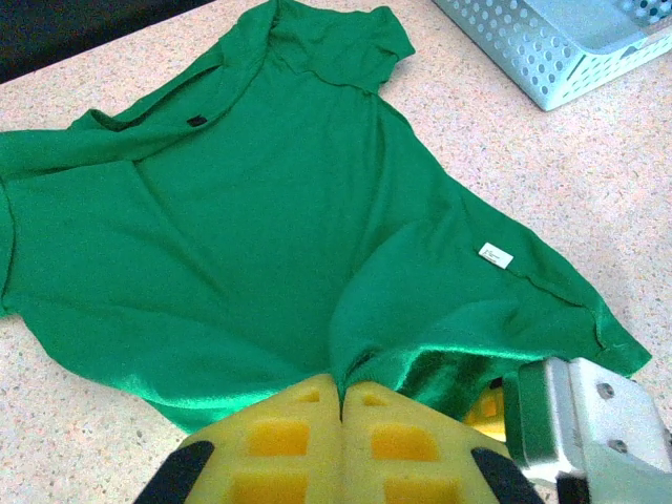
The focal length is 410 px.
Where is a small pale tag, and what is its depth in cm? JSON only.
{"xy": [496, 256], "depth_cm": 34.9}
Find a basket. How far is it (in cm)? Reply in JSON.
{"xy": [546, 63], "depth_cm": 39.2}
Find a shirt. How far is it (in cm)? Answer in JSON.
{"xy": [209, 242], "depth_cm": 35.2}
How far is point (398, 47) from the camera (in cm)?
43.0
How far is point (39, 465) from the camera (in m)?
0.292
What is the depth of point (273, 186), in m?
0.378
